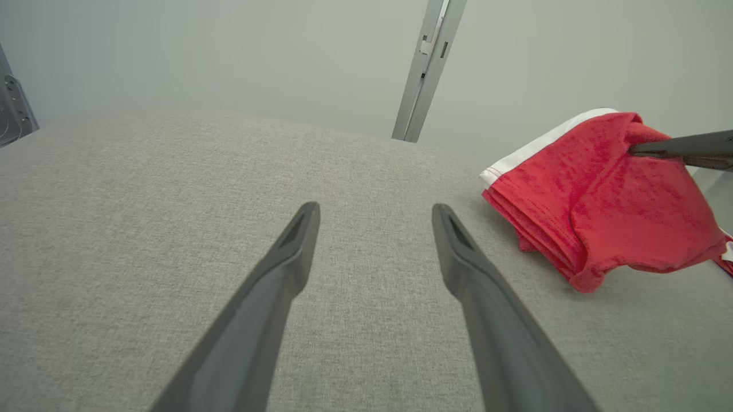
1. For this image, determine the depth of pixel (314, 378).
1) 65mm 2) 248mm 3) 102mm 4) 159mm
4
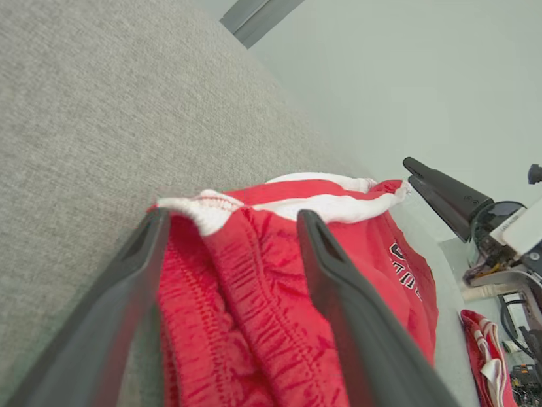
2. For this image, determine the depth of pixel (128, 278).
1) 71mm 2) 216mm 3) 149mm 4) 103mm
1
